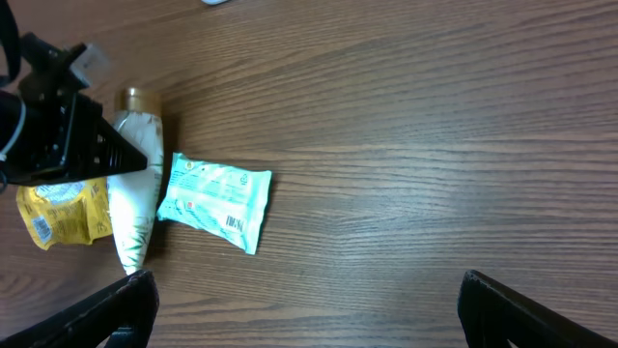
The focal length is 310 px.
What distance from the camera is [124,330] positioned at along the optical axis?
81 mm

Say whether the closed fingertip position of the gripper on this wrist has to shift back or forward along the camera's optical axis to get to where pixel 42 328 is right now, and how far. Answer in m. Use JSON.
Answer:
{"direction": "back", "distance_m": 0.034}

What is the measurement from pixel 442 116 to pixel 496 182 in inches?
3.08

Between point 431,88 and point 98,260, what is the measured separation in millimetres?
447

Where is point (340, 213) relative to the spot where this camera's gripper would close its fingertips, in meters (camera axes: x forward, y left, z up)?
(0.222, -0.035, -0.006)

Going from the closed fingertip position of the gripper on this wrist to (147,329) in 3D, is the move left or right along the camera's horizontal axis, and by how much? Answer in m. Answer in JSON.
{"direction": "left", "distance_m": 0.046}

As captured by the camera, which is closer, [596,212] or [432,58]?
[596,212]

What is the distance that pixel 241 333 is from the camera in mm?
322

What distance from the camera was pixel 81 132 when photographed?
0.850 ft

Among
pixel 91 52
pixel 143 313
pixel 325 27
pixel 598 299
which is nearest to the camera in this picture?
pixel 143 313

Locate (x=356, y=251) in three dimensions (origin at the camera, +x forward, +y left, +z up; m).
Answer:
(0.304, -0.049, -0.077)

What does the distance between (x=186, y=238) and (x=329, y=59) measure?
26.4 cm

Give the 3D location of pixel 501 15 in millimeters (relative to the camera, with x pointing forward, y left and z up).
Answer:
(308, -194, 155)

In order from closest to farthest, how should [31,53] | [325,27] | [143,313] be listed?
[143,313] < [31,53] < [325,27]

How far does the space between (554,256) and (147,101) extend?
41.6cm

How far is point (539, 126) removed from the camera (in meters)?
0.277

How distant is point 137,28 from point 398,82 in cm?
39.8

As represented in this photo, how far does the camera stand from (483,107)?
0.295 m

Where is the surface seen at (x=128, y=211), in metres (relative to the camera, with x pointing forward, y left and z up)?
(0.332, 0.189, -0.041)

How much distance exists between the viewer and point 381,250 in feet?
0.974

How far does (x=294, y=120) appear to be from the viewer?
35.4 cm

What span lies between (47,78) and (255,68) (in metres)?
0.205

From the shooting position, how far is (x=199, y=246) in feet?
1.175

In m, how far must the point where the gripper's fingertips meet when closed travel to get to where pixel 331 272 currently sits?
0.223

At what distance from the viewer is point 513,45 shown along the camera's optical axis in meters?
0.299

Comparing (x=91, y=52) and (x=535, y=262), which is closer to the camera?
(x=535, y=262)

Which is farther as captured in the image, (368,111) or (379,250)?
(368,111)
